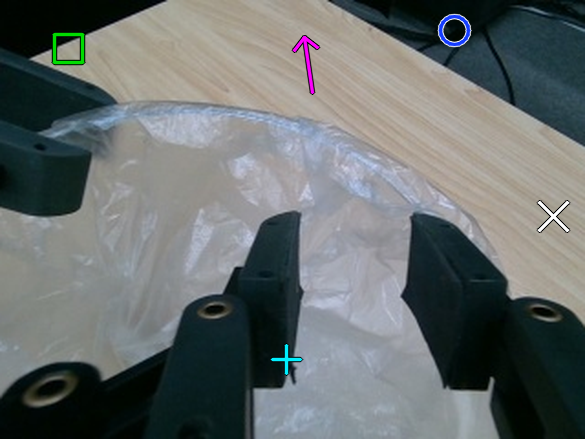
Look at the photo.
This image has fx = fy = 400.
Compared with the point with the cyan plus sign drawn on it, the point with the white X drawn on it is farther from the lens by 8.1 in.
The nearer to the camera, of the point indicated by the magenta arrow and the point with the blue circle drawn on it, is the point indicated by the magenta arrow.
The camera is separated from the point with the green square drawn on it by 16.5 in.
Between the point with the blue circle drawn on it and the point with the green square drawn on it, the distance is 54.0 in.
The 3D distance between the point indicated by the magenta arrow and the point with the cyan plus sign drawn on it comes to 15.9 in.
